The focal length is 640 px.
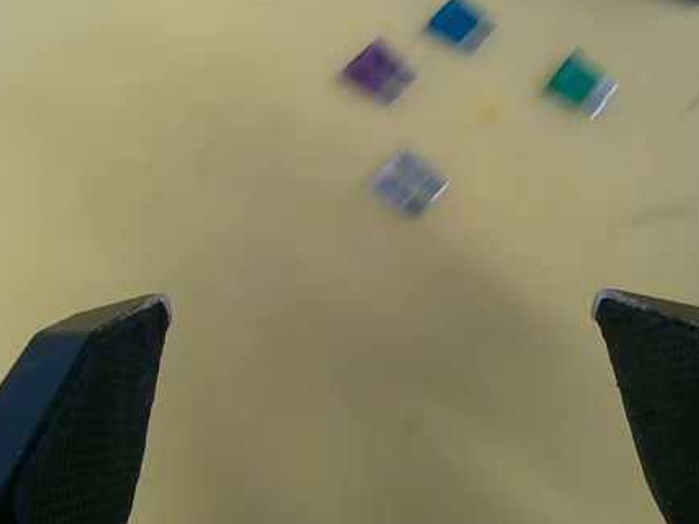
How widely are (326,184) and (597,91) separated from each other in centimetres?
9.8

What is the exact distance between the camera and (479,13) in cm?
22.4

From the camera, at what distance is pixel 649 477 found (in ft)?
0.300

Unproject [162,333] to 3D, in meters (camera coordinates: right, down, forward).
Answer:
(-0.030, 0.011, 0.102)

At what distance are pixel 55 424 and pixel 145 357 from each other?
2.9cm

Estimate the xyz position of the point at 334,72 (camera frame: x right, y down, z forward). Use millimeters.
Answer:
(-5, -62, 207)

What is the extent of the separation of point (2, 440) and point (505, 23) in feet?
0.692

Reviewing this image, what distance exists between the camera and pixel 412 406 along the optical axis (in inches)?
5.29

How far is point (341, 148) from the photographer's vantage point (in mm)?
193

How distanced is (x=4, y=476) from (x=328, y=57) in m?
0.178

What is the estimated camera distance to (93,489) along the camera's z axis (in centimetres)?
7.1

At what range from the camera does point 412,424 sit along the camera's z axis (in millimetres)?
129

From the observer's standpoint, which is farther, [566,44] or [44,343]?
[566,44]

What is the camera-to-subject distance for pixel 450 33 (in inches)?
8.55

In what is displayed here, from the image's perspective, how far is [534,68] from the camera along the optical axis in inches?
8.45

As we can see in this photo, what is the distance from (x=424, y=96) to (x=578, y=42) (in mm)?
62

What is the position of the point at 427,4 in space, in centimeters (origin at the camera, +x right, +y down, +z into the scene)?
(2.7, -9.0, 22.4)

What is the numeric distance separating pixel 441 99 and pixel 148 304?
0.448ft

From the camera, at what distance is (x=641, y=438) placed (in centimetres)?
9.3
